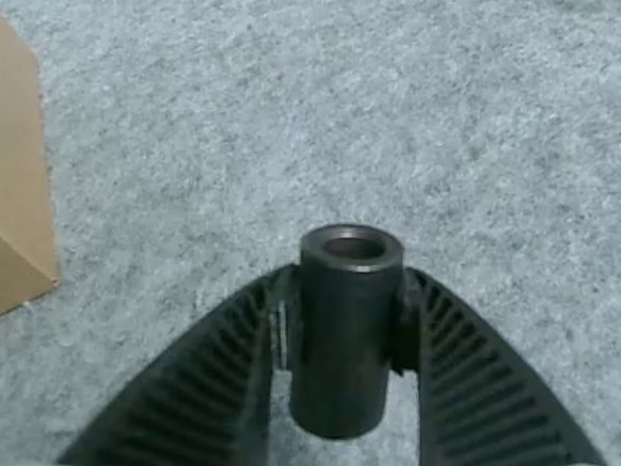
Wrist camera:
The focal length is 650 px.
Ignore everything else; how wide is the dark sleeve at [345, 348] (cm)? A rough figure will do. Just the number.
2
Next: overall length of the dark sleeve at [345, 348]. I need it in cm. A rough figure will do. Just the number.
4
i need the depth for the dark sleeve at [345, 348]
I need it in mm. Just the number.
125
